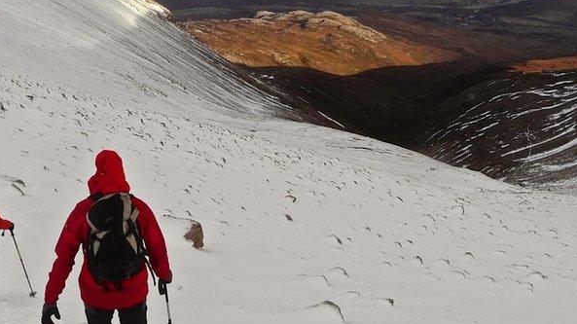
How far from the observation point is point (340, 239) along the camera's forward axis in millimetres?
14067

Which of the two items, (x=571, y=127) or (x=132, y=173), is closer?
(x=132, y=173)

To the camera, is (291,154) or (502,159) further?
(502,159)

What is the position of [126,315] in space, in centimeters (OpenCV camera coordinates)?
(-142, 136, 523)

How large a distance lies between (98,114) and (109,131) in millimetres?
3296

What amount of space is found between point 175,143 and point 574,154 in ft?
141

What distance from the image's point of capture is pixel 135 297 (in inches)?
207

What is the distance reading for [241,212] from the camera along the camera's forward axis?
48.4ft

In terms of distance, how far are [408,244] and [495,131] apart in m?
57.9

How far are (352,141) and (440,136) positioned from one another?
40020mm

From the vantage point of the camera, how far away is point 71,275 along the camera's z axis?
857 centimetres

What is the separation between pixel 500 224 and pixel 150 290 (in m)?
15.4

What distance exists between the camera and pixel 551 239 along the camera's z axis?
18.9 metres

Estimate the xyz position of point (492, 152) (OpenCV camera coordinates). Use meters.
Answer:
(22.55, -1.07, 61.27)

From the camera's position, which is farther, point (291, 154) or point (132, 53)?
point (132, 53)

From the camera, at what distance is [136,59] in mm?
51639

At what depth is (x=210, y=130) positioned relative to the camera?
2814cm

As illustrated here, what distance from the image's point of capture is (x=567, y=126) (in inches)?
2422

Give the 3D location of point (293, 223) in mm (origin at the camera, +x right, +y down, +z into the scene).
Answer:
(142, 1578, 14797)

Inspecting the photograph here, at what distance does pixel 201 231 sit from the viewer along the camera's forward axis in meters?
11.3

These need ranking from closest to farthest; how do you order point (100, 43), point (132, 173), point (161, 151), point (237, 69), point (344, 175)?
point (132, 173), point (161, 151), point (344, 175), point (100, 43), point (237, 69)

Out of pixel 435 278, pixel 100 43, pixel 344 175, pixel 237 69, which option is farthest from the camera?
pixel 237 69

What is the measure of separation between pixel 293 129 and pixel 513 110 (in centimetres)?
4249
